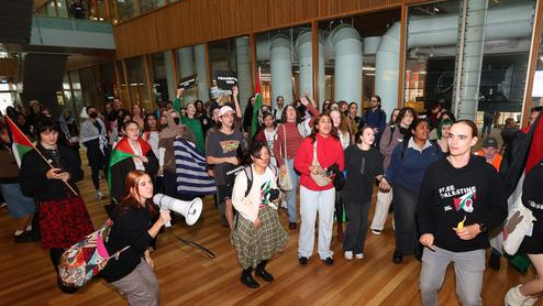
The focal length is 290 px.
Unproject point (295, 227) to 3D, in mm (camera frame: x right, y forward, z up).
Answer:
(390, 4471, -1125)

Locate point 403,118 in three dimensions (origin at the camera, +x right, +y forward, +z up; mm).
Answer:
(1786, 3695, 465)

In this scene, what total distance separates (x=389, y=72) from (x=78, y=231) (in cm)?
609

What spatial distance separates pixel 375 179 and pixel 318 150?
0.84 m

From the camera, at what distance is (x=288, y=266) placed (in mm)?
3517

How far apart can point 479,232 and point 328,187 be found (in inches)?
61.7

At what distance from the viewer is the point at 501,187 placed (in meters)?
1.89

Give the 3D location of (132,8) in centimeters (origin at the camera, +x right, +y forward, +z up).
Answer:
(-579, 1283, 616)

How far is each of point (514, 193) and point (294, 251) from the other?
2.58 metres

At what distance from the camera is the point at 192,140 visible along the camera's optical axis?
14.5ft

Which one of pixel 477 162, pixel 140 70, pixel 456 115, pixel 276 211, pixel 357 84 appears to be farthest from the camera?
pixel 140 70

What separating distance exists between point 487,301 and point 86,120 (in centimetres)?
730

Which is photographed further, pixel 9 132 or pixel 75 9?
pixel 75 9

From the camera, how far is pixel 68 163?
11.0ft

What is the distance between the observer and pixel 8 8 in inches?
159

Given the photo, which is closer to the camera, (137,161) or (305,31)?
(137,161)

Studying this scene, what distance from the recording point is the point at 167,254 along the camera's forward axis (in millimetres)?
4048

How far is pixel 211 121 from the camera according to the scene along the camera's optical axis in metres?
6.42

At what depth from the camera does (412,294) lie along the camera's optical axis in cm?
291

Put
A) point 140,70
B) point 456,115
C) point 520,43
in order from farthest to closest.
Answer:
point 140,70 > point 456,115 > point 520,43

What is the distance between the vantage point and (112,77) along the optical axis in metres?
15.9

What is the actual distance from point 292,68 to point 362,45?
6.93ft

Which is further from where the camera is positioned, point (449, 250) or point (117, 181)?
point (117, 181)
